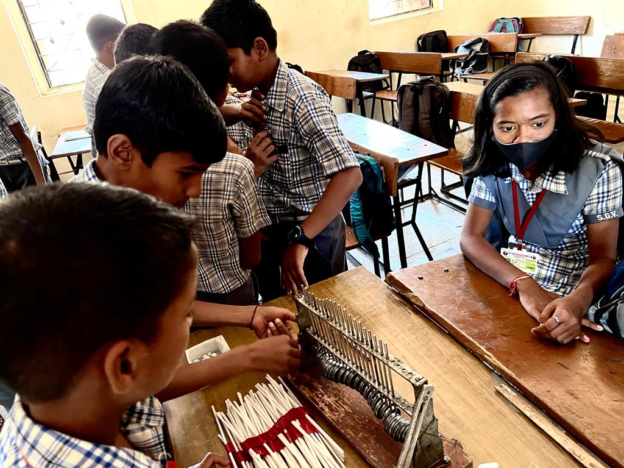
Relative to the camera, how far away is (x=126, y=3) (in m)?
5.78

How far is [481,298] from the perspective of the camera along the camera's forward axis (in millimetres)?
1399

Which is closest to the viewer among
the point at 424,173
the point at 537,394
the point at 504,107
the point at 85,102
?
the point at 537,394

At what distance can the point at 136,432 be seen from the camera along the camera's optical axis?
87 centimetres

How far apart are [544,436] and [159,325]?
852 millimetres

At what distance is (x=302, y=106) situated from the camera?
1.65m

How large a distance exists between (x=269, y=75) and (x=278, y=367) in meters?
1.11

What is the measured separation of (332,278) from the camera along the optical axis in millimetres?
1597

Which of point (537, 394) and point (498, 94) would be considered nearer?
point (537, 394)

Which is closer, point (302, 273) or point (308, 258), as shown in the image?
point (302, 273)

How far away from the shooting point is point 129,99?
1045 mm

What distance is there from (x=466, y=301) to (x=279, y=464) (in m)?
0.79

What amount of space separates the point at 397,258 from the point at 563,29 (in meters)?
6.91

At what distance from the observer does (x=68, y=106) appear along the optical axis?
5.91 m

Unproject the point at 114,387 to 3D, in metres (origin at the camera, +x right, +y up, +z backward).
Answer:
(-0.28, -0.22, -0.62)

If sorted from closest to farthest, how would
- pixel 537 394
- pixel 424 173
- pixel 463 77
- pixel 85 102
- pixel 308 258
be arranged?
pixel 537 394 < pixel 308 258 < pixel 85 102 < pixel 424 173 < pixel 463 77

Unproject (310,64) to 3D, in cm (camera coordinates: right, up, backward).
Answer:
(-3, 286, -725)

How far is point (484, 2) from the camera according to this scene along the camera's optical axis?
830 centimetres

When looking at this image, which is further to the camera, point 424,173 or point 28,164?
point 424,173

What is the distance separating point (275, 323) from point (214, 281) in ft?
1.33

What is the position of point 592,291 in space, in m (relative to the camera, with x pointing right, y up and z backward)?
(0.92, -0.19, -1.42)

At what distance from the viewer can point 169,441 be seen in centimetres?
103

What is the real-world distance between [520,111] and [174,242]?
4.80ft
